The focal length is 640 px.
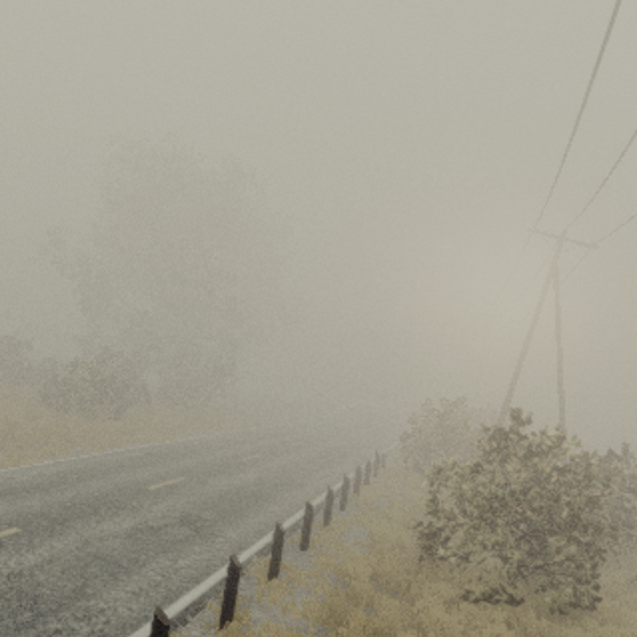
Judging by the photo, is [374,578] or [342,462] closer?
[374,578]

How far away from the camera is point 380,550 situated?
15.1 m

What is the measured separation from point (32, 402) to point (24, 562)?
21.7 meters

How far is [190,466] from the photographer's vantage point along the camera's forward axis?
68.5ft

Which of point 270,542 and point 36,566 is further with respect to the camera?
point 270,542

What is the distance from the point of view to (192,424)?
3380cm

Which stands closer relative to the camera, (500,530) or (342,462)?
(500,530)

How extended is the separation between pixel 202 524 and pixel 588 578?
7.72 metres

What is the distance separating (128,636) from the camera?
28.5 feet

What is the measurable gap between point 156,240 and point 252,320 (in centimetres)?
1588

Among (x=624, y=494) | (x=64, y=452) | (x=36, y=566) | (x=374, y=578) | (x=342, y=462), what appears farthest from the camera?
(x=342, y=462)

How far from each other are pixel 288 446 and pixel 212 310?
1694 cm

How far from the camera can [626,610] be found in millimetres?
13770

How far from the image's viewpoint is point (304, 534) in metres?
14.8

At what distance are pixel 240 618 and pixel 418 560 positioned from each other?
4.85 meters

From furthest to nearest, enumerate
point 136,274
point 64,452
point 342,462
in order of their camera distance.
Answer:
point 136,274, point 342,462, point 64,452

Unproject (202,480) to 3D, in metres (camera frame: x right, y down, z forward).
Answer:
(-3.49, 4.69, 19.01)

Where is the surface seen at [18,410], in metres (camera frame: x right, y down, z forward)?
(-12.21, 3.68, 25.32)

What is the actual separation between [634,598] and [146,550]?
34.1 ft

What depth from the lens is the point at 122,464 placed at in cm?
1942
